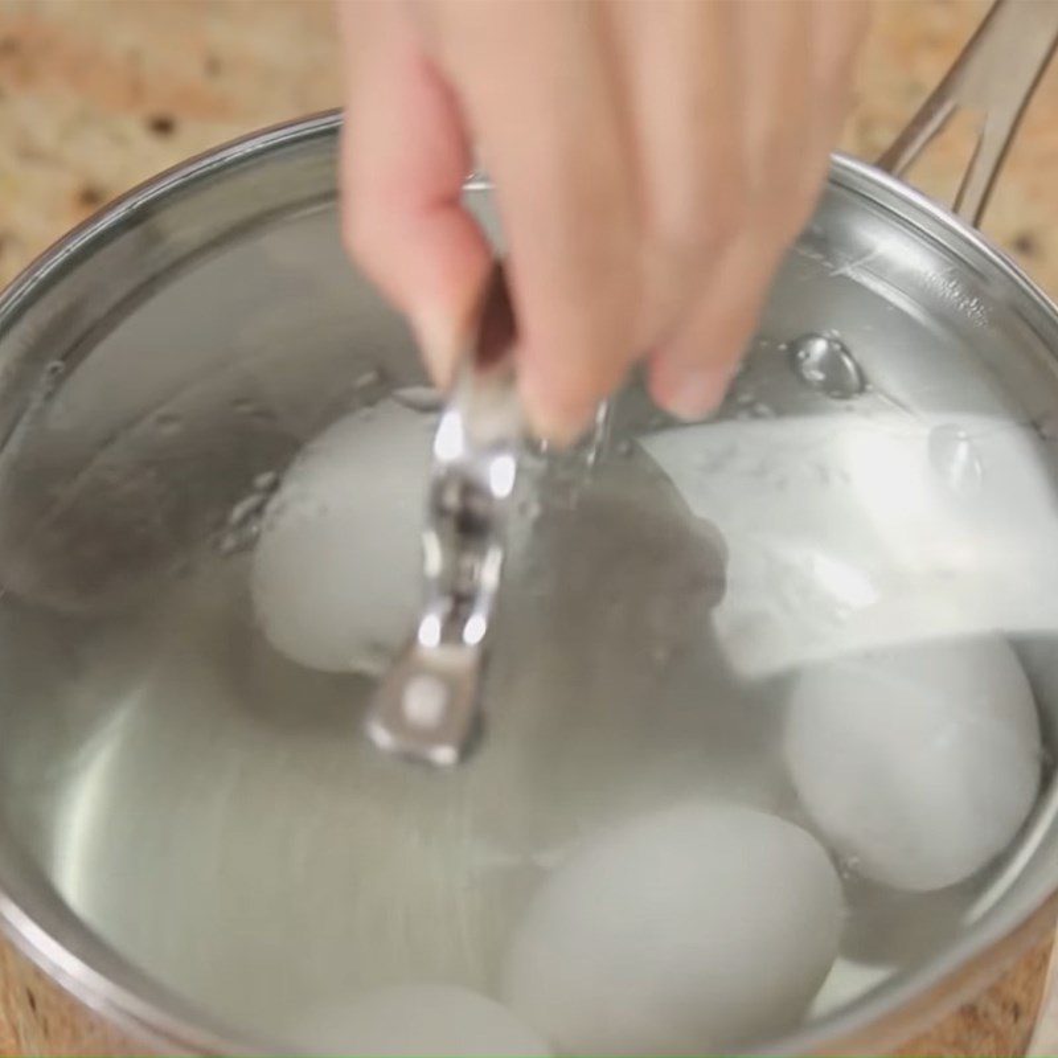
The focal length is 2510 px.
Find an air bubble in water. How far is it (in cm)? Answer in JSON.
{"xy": [827, 366], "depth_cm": 48.4}
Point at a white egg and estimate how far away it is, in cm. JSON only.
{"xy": [345, 541], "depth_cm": 45.8}
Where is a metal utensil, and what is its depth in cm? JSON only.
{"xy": [458, 550], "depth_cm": 38.2}
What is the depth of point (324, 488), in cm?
46.3
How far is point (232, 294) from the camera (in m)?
0.483
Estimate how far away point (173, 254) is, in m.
0.476
